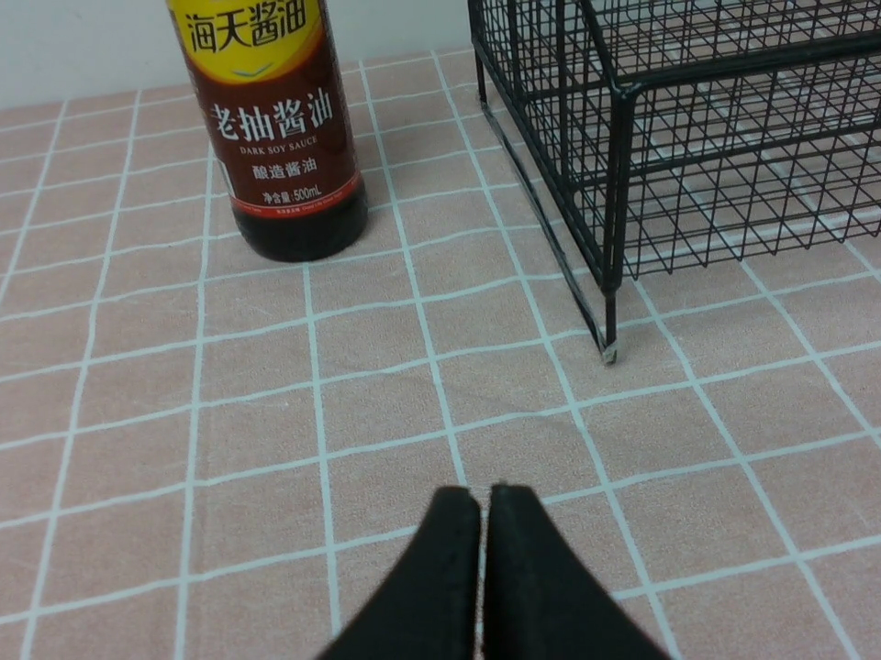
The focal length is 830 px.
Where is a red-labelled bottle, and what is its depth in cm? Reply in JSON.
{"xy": [256, 44], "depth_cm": 31.4}
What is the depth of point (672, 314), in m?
0.346
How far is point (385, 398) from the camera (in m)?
0.324
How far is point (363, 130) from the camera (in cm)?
47.8
